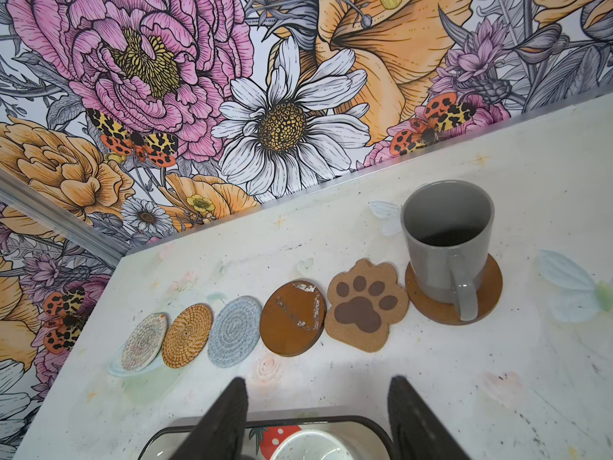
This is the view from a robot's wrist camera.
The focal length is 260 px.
Prompt: Is the distance from the camera to the beaded coaster located at (143, 345) greater than the distance to the paw coaster located at (363, 307)?
Response: yes

Prompt: I want to know how far the beaded coaster located at (143, 345) is from the grey spiral coaster located at (231, 336). Roughly is fine.
Response: 210 mm

Prompt: What is the depth value of the brown disc coaster located at (490, 286)? Roughly is fine.
Response: 293 mm

